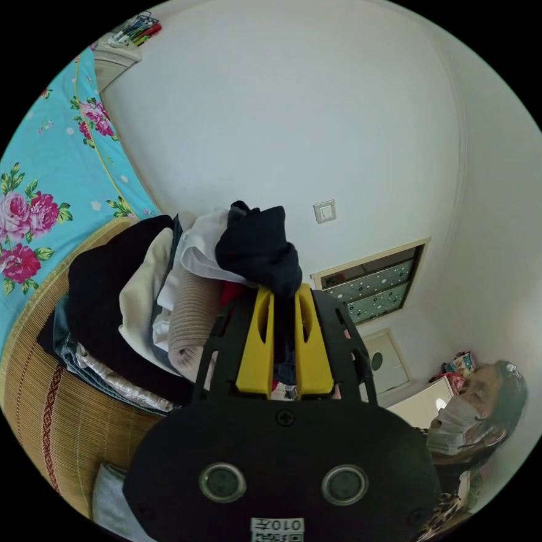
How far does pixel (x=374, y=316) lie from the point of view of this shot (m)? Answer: about 2.715m
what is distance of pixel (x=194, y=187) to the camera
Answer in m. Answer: about 1.162m
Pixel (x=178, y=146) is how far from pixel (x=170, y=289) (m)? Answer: about 1.279m
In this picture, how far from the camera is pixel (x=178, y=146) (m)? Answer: about 0.929m
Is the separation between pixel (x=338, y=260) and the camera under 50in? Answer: no
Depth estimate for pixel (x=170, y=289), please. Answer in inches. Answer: about 7.5in
